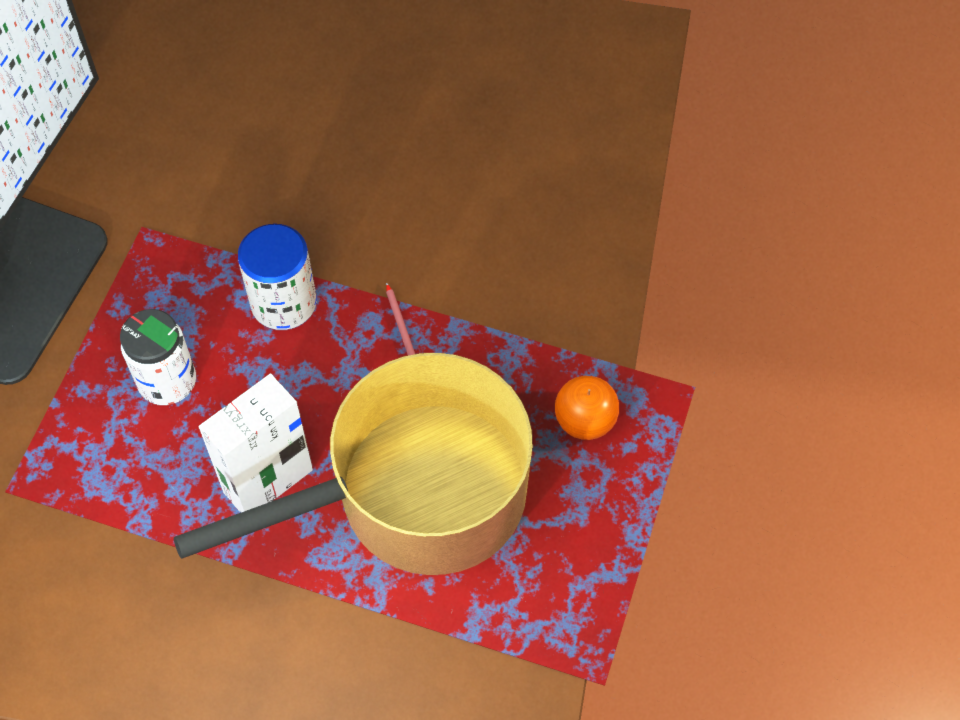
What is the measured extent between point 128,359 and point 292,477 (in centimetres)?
20.9

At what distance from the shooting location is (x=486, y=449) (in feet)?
5.49

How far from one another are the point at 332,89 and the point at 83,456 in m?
0.55

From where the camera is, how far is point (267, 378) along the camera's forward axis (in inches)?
60.42

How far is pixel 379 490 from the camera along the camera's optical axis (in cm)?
165.3

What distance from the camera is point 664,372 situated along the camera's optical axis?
2499 millimetres

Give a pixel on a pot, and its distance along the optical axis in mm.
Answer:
(415,468), 1665 mm

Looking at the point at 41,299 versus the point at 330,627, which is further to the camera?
the point at 41,299

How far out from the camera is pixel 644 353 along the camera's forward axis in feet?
8.25

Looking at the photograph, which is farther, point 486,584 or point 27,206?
point 27,206

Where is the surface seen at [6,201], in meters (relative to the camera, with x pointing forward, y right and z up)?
(1.712, -0.515, 0.172)

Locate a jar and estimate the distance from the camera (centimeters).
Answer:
(157,356), 161.2 centimeters

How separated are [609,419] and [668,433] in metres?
0.08

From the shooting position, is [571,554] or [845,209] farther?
[845,209]

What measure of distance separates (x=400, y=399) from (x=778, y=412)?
0.97 m

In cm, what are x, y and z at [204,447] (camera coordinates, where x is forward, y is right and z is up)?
(168.1, -29.4, -9.3)

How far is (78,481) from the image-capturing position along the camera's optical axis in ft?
5.46

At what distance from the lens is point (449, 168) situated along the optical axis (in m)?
1.85

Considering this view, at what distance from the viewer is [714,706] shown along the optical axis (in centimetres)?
224.7
